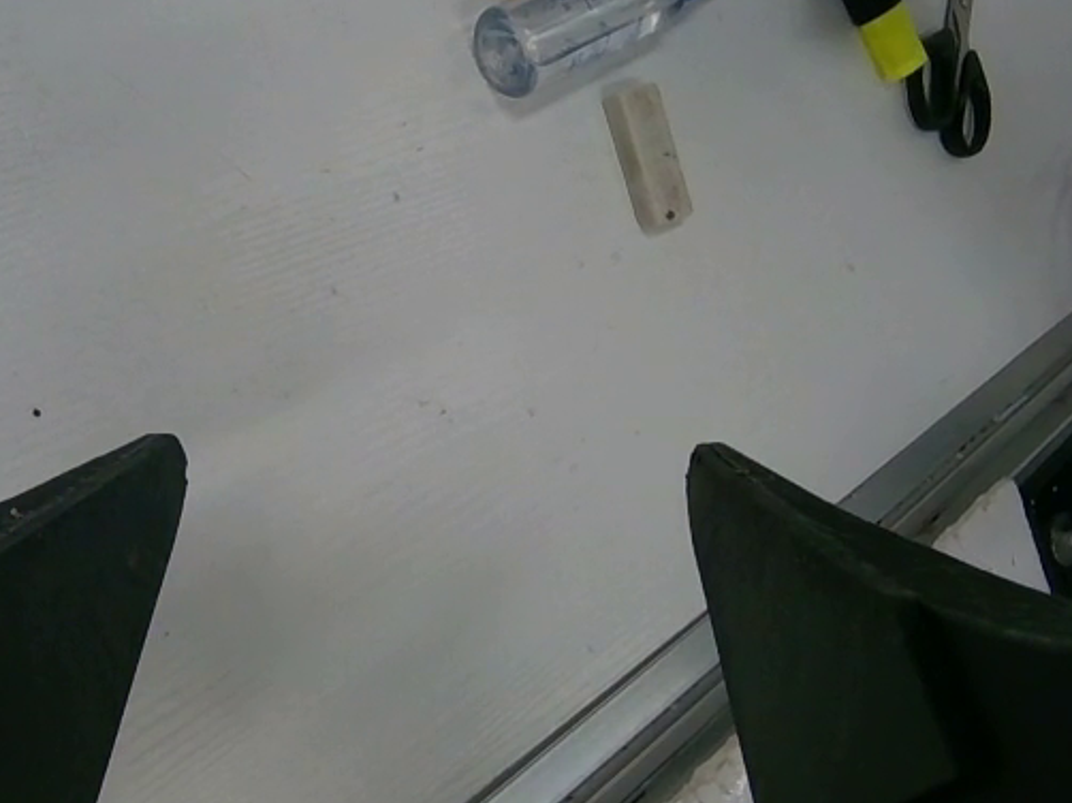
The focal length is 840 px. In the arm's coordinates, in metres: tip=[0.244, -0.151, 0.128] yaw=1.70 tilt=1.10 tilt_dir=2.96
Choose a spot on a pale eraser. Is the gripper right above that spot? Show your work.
Pale eraser: at (637, 118)
Going straight down, the gripper lands at: (248, 460)
Offset right in the image: about 0.140 m
Offset up in the image: about 0.130 m
Image right, in the arm's axes = (cos(yaw), sin(yaw)) = (cos(1.70), sin(1.70)) = (-0.129, 0.992)
Image up, in the arm's axes = (-sin(yaw), cos(yaw)) = (-0.992, -0.129)
Move = offset right * image right + offset up * image up = 0.140 * (-0.129, 0.992) + 0.130 * (-0.992, -0.129) = (-0.147, 0.122) m
Goal = tip + move = (0.244, -0.151) + (-0.147, 0.122) = (0.097, -0.029) m
Length of the move = sqrt((-0.147)^2 + 0.122^2) = 0.191 m
Lined up (within 0.02 m)? 0.191 >= 0.02, so no
